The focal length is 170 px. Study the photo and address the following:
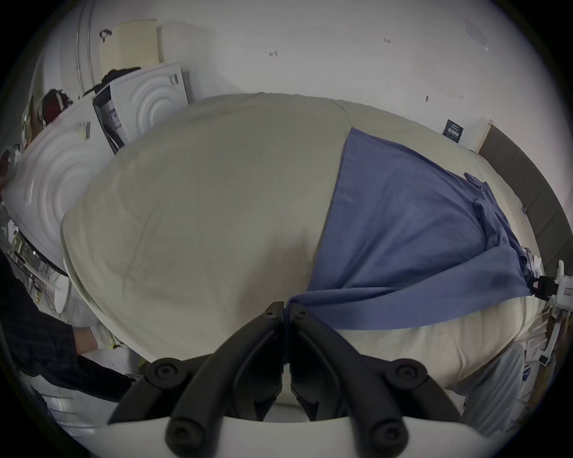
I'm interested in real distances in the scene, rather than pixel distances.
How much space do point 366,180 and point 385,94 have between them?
97.9 centimetres

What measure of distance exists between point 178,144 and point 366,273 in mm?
509

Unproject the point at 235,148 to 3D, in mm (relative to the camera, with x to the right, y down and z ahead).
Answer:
(-111, -175, 326)

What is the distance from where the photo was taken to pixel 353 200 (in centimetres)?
22.6

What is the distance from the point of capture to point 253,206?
0.753 feet

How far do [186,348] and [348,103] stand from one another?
103.3cm

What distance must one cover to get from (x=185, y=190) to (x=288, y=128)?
29.6cm

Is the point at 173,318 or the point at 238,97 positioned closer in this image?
the point at 173,318

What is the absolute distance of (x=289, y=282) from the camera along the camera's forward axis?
17.0 cm

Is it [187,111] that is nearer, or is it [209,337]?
[209,337]

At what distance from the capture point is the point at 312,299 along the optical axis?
13.0 cm

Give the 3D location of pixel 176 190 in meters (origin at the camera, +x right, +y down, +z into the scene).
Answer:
(-0.193, -0.069, 0.251)

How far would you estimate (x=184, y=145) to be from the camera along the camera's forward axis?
1.160 feet

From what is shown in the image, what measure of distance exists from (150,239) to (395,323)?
318 millimetres

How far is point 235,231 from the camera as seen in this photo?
204mm

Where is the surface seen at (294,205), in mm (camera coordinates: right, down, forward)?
(11, -33, 231)

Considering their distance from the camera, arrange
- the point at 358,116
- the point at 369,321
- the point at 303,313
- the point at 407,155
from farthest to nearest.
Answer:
1. the point at 358,116
2. the point at 407,155
3. the point at 369,321
4. the point at 303,313

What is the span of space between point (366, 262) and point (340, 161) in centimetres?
21.5

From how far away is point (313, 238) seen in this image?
0.659 ft

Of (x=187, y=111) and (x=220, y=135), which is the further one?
(x=187, y=111)

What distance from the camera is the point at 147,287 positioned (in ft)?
0.50

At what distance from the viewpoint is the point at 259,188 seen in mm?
251

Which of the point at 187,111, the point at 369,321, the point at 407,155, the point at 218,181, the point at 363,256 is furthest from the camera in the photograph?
the point at 187,111
